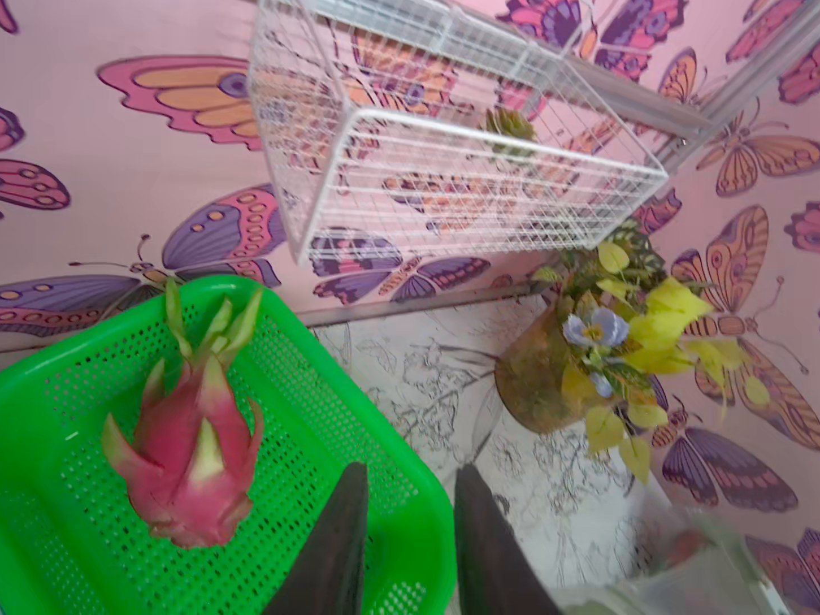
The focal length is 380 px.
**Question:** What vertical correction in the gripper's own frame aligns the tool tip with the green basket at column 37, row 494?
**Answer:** 8.2 inches down

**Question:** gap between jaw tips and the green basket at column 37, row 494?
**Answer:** 15.7 inches

